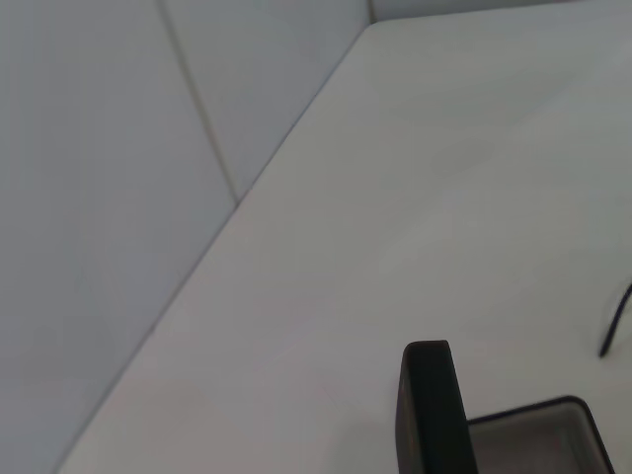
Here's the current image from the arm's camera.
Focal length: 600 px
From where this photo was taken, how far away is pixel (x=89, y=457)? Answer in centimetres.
36.1
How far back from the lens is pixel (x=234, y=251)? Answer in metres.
0.479
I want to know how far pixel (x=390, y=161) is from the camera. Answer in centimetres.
52.5
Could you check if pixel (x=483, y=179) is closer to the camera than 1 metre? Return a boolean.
true
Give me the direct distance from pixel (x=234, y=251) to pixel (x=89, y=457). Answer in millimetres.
183
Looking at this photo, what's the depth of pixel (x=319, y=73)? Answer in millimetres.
646
